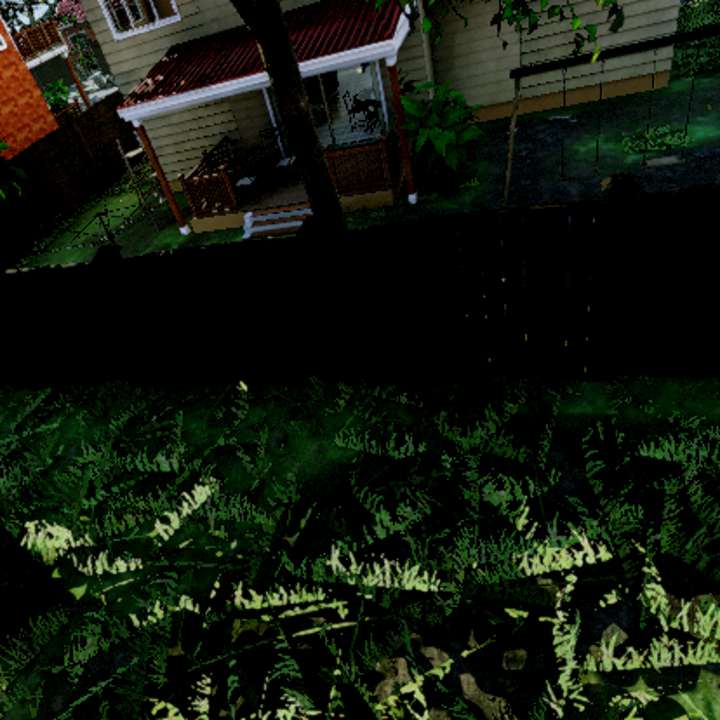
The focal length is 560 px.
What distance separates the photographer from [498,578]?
5.42 metres

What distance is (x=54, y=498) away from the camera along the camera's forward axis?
24.0 feet

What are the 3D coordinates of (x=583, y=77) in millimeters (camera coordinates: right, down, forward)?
(5004, -6483, 13747)

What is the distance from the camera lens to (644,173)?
10826 mm

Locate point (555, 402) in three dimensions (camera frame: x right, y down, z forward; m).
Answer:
(2.25, 0.52, 6.94)

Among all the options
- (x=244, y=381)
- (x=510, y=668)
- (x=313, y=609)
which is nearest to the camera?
(x=510, y=668)

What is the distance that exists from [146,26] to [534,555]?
1456cm

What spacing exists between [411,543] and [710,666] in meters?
2.53

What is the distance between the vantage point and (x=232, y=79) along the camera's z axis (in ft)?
35.3

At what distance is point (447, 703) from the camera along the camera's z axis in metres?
4.68

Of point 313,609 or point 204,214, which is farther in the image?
point 204,214

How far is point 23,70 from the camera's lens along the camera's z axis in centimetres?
2065

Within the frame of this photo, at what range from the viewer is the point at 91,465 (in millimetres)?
7612

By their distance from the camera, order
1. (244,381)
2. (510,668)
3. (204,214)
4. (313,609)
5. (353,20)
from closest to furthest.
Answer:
(510,668) < (313,609) < (244,381) < (353,20) < (204,214)

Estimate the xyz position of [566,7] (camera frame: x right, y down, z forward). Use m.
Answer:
(4.33, -7.61, 12.92)

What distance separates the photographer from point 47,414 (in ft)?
29.4

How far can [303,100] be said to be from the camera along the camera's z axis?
6.94 m

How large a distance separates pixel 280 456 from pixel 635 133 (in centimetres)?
1011

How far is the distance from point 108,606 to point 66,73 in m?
48.7

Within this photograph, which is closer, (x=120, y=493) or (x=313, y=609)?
(x=313, y=609)

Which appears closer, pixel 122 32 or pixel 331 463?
pixel 331 463

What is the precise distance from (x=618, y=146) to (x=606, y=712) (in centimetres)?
1061

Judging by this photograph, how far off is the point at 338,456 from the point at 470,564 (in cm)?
209
